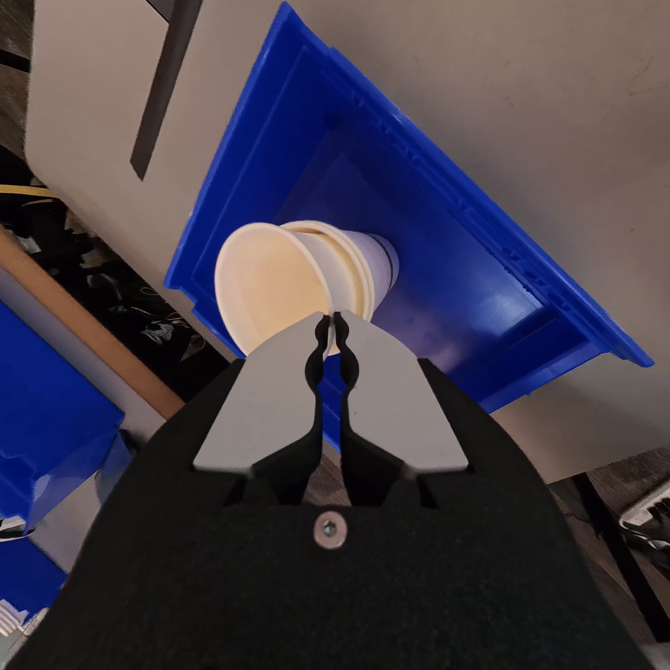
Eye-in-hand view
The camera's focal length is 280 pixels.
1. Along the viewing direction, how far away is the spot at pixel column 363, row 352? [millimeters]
98 millimeters
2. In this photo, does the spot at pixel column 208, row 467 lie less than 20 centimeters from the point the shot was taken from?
yes
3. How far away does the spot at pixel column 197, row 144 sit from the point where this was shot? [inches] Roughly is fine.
12 inches
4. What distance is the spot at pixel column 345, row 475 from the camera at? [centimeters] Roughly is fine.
22 centimeters
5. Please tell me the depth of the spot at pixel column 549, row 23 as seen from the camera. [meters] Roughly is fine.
0.19 meters
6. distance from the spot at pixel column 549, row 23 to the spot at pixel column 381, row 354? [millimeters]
264 millimeters
